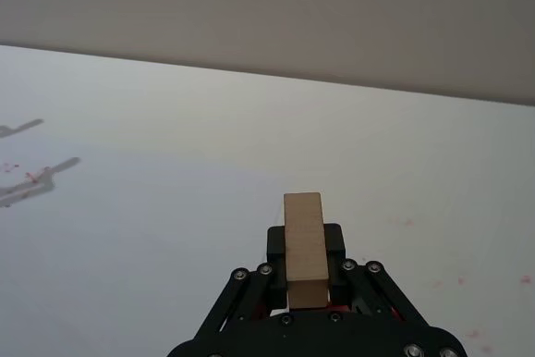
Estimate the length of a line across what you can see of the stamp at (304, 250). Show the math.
Real size: about 1.7 cm
Edge pixels: (285, 252), (326, 249)
Size in the image = sqrt((326 - 285)^2 + (252 - 249)^2) = 41 px
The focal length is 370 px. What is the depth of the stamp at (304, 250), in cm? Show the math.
Distance = focal length * real size / size in the image = 370 * 1.7 / 41 = 15.3 cm
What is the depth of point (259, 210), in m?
0.279
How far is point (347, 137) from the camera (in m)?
0.351
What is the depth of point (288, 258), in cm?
15.1
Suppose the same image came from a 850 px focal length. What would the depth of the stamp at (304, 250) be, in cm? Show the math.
Distance = focal length * real size / size in the image = 850 * 1.7 / 41 = 35.2 cm
